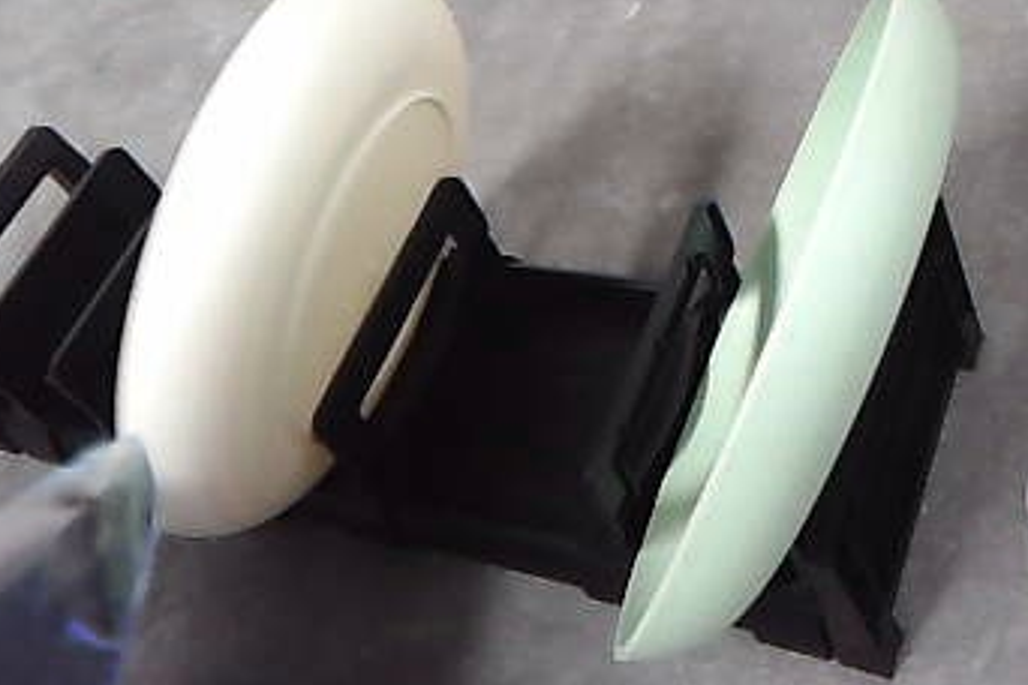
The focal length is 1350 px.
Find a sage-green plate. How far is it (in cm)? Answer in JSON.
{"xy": [828, 274], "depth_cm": 27.2}
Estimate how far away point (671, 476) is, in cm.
43.3
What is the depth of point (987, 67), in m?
0.519
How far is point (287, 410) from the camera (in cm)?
39.9
